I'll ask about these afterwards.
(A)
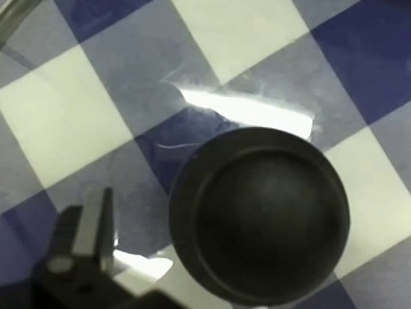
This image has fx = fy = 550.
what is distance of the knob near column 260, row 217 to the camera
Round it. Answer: Around 7 in.
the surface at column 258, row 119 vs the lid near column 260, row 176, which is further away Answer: The surface at column 258, row 119.
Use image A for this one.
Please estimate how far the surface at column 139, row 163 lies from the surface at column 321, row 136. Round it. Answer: Around 3 in.
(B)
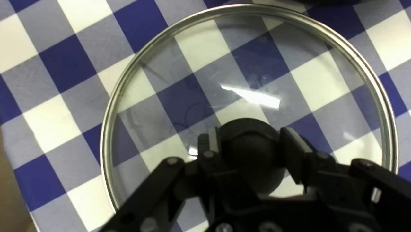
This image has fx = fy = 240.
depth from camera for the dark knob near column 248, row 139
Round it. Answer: Around 6 in.
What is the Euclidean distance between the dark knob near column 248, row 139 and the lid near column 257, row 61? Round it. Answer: Around 4 in.
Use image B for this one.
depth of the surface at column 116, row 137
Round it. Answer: Around 9 in.
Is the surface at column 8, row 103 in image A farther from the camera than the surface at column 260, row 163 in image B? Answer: Yes.
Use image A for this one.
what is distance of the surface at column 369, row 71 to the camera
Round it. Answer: Around 9 in.
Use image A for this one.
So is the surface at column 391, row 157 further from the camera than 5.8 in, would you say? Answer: Yes.
